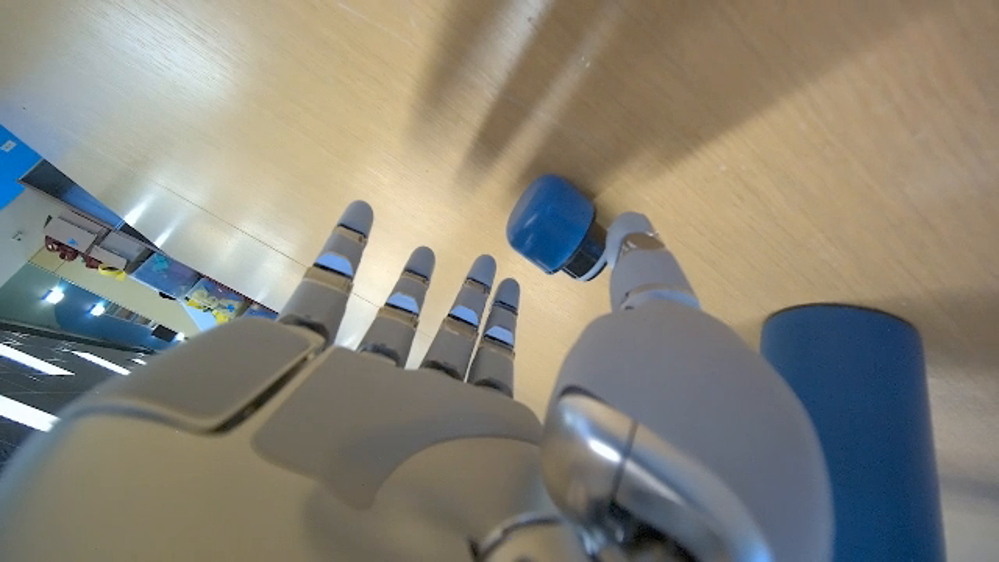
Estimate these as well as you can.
Depth estimate for the rounded blue bottle cap at (x=553, y=213), please.
~18.2 cm
Does the rounded blue bottle cap at (x=553, y=213) measure wider than 5.1 cm across? (Y/N)
N
